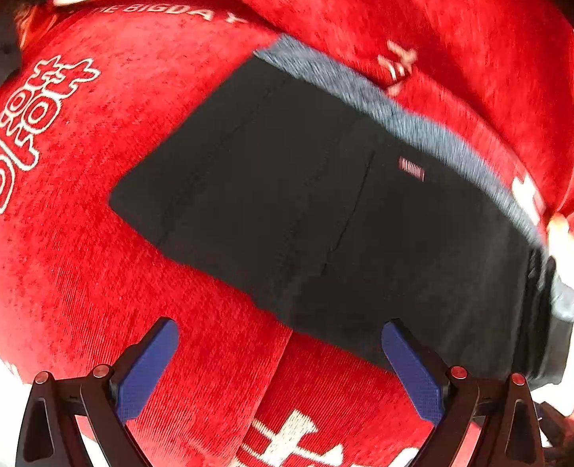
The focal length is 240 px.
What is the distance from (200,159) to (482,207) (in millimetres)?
204

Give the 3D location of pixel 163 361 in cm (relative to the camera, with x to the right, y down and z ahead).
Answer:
(-5.1, 5.2, 8.1)

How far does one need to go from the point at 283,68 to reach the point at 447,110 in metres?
0.173

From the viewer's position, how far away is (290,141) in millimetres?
135

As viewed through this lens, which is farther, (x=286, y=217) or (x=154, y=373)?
(x=286, y=217)

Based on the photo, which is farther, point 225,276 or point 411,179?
point 411,179

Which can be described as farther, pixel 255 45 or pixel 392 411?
pixel 255 45

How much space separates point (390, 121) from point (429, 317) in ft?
0.462

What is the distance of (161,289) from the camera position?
0.381 ft

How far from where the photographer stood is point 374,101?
0.511 feet

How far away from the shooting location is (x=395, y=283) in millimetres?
134

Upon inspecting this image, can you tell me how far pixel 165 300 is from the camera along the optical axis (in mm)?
116

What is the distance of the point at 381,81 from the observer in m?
0.196

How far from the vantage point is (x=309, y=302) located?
4.84 inches

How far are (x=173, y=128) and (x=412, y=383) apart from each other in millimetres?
179

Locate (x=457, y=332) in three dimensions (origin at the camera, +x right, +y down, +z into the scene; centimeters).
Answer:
(12.3, 6.8, 13.2)

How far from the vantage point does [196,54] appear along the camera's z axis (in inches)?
5.82
